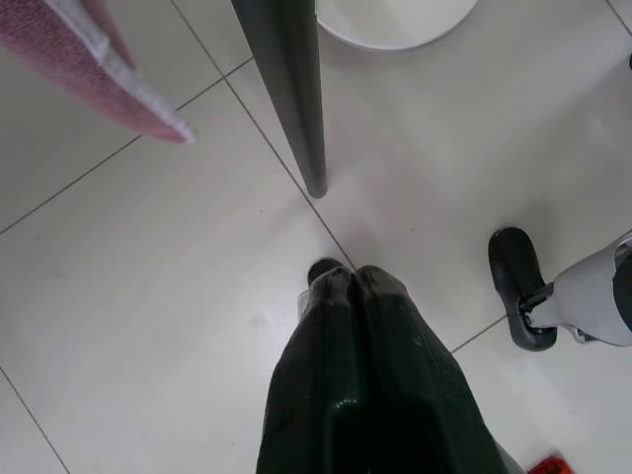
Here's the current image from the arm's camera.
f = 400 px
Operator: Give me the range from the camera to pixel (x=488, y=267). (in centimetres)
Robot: 63.6 cm
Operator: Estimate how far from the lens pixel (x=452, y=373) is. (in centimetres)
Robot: 6.5 cm
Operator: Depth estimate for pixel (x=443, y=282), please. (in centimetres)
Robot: 63.8 cm
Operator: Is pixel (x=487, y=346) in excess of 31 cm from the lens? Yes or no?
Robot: yes
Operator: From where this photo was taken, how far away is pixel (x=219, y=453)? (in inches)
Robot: 24.9 in
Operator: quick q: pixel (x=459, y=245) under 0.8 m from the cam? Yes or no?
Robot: yes
